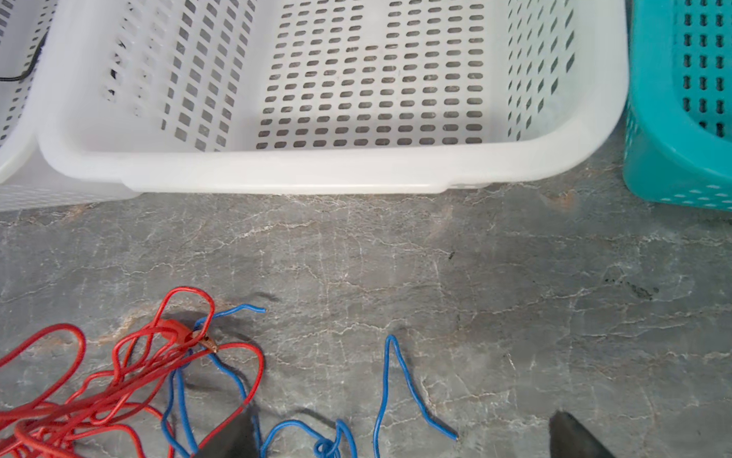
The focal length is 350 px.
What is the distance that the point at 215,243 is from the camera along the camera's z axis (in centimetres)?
27.0

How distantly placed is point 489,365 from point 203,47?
0.897 feet

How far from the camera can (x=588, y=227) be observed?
0.198m

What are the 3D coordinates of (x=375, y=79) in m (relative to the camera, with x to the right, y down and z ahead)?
(0.008, -0.104, 0.261)

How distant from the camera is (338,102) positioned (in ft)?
0.869

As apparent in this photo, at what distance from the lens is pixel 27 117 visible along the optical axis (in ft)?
0.632

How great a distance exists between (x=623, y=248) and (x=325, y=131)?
209mm

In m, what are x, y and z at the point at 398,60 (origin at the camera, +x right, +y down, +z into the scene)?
(0.026, -0.117, 0.260)

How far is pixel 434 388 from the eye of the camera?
0.200 metres

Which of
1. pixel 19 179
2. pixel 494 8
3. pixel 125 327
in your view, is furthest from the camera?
pixel 125 327

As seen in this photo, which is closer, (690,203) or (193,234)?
(690,203)

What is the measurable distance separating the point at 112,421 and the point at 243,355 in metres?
0.094

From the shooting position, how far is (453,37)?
25.3cm

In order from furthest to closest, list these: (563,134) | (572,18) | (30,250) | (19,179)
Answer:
(30,250)
(19,179)
(572,18)
(563,134)

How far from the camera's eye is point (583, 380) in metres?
0.179

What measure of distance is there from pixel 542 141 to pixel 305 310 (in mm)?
175

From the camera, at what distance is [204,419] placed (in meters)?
0.236

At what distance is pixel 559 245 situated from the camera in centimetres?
20.1

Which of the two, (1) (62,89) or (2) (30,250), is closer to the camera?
(1) (62,89)

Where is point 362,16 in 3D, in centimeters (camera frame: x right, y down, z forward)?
(-0.2, -15.9, 28.2)

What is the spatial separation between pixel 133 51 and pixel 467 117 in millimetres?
205

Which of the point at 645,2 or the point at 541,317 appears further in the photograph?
the point at 541,317

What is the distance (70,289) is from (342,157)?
0.281m
